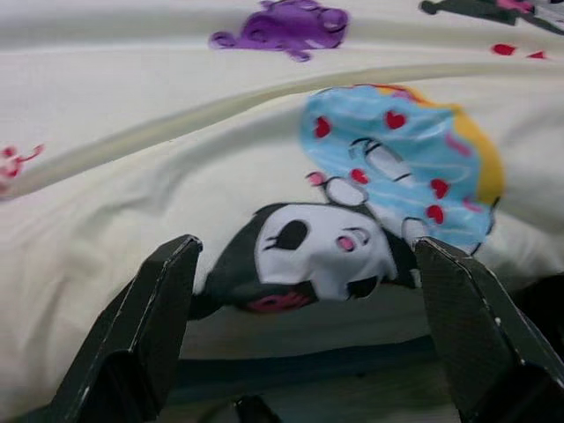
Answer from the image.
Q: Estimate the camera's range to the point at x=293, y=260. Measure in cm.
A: 18.3 cm
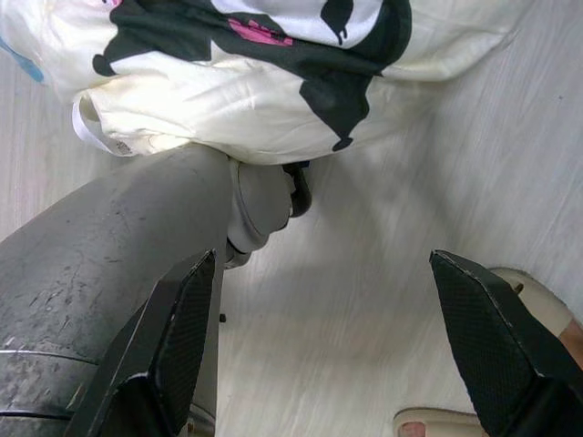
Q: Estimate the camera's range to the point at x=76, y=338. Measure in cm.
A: 9.3 cm
